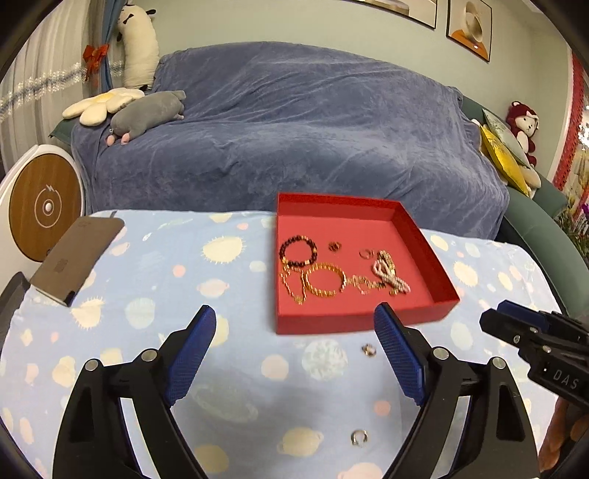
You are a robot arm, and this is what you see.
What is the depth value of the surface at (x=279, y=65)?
It's roughly 92.9cm from the lens.

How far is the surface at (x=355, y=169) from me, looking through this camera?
That's 77.0cm.

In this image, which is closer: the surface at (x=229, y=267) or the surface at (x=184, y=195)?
The surface at (x=229, y=267) sits closer.

